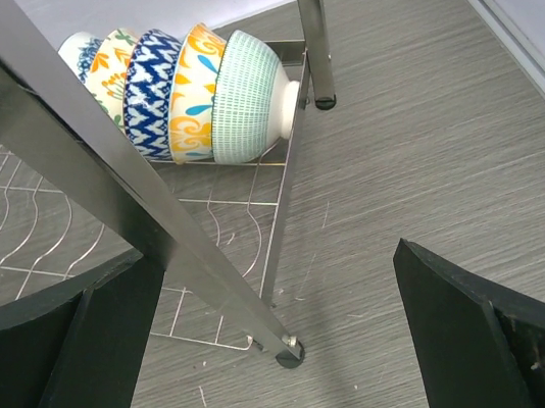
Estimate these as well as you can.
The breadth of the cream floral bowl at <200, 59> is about 3.0 cm.
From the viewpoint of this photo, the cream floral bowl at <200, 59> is 29.9 cm away.
